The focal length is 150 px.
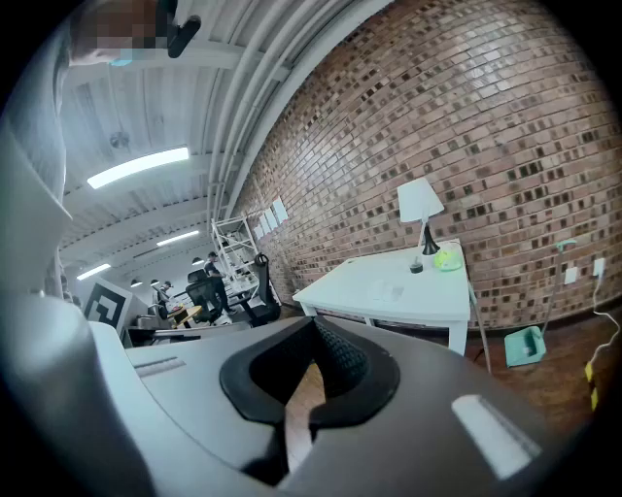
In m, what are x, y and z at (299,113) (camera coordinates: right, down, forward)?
(-0.121, -1.201, 1.063)

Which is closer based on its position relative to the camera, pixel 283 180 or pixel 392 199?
pixel 392 199

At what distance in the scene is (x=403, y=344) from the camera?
2.38 inches

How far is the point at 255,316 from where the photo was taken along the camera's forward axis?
139.6 centimetres

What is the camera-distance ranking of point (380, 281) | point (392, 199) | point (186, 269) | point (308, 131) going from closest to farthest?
point (380, 281), point (392, 199), point (308, 131), point (186, 269)

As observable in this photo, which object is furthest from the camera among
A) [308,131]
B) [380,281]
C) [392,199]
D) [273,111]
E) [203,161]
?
[203,161]

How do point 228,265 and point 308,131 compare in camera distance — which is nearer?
point 308,131

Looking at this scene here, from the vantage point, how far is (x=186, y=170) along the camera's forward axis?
66.59 inches

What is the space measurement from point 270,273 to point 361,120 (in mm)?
2542

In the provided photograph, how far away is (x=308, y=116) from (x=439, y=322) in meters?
1.53

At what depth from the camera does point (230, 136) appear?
138.9cm

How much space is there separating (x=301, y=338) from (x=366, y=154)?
1.05m

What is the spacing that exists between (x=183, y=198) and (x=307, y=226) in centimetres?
344.3

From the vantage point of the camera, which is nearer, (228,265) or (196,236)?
(228,265)

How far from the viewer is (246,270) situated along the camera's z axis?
287.2 centimetres

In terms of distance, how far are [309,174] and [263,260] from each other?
113.6 centimetres

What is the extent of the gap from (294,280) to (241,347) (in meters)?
2.01

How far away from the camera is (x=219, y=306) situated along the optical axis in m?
2.18

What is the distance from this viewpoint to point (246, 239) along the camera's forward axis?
293.9 centimetres

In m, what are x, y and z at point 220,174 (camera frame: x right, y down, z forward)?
(-1.562, -1.191, 2.084)

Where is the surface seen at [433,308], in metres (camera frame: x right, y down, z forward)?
(0.311, 0.163, 0.297)

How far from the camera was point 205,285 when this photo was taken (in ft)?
6.74

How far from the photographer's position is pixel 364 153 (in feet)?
2.75
